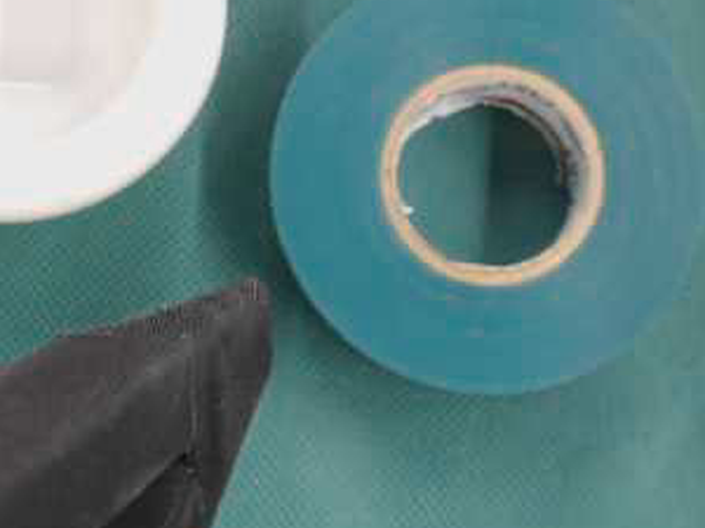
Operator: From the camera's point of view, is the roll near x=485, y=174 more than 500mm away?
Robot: No.
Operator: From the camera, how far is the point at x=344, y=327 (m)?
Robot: 0.242m.
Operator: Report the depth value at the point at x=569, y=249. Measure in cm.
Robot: 24.5cm.
